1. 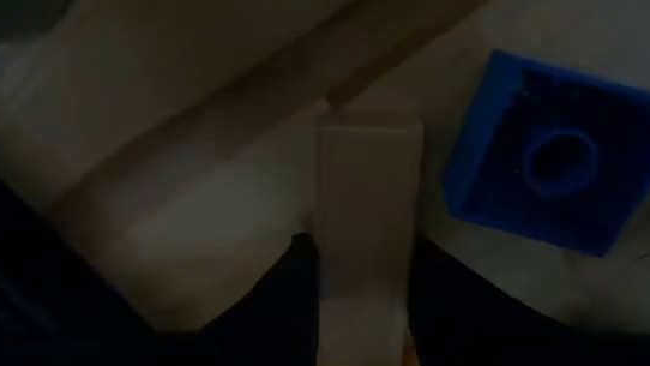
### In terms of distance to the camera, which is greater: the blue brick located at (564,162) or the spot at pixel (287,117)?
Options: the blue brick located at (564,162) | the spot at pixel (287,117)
the spot at pixel (287,117)

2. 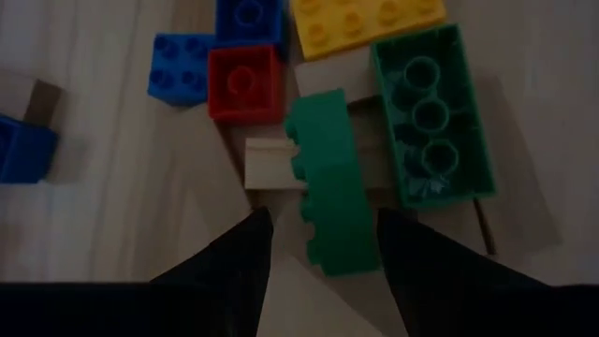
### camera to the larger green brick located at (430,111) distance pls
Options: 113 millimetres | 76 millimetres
113 millimetres

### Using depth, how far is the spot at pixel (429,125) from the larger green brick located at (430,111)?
5 millimetres

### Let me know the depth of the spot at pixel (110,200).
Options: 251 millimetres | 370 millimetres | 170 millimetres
170 millimetres

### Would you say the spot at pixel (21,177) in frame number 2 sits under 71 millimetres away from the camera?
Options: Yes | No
No

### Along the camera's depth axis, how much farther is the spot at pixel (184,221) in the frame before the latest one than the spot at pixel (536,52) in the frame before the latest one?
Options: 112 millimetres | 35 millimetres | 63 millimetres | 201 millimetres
35 millimetres

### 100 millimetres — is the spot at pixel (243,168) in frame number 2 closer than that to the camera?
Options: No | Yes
No

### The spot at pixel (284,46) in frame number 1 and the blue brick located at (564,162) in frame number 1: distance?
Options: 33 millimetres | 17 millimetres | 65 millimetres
65 millimetres

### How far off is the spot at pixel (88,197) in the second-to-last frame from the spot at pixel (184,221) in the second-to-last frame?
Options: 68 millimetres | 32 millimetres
32 millimetres

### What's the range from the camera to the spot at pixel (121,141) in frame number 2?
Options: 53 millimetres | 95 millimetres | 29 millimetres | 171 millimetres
171 millimetres

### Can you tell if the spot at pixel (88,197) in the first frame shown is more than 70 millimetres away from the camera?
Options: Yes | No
Yes

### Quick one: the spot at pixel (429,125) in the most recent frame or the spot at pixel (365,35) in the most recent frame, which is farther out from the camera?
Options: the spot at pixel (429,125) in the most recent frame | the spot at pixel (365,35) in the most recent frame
the spot at pixel (365,35) in the most recent frame

